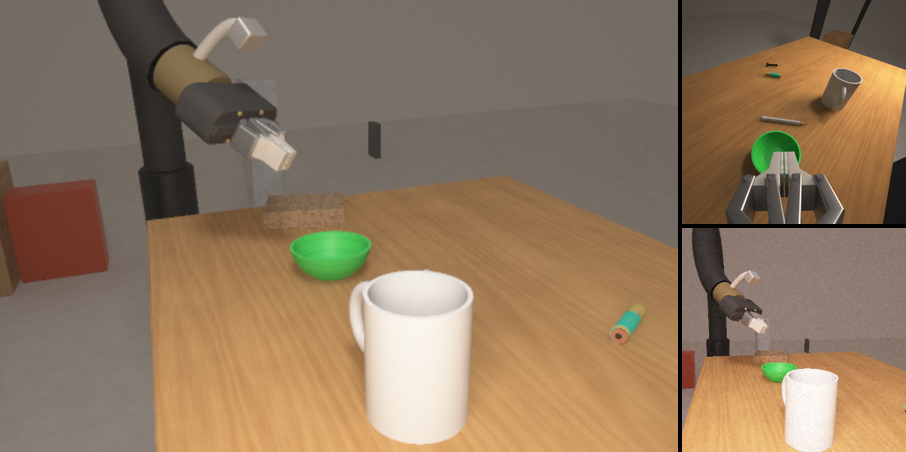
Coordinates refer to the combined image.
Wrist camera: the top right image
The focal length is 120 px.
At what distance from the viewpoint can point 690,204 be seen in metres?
0.155

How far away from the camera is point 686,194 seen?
16.1cm

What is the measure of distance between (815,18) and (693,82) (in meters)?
1.496

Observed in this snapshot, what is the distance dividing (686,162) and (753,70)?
32.5 centimetres

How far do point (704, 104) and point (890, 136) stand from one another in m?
0.452

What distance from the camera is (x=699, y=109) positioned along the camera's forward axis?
26.2 cm

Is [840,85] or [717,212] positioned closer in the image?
[717,212]

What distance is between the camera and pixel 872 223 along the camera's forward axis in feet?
0.619

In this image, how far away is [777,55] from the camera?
52.4 cm

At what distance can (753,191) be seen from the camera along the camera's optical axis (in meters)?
0.073

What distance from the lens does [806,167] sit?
223 mm

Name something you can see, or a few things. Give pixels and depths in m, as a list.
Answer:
- mug (839, 85): 0.291 m
- battery (773, 74): 0.392 m
- pencil (782, 120): 0.274 m
- bowl (772, 145): 0.231 m
- bolt (771, 65): 0.443 m

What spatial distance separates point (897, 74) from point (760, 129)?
62.8 cm

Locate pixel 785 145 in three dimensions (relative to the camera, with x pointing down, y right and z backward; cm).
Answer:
(6.4, -1.7, -23.2)

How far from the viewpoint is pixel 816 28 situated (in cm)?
146.8

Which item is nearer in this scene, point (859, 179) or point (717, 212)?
point (717, 212)

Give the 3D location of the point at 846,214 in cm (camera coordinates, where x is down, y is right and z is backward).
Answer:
(15.2, 7.7, -18.9)
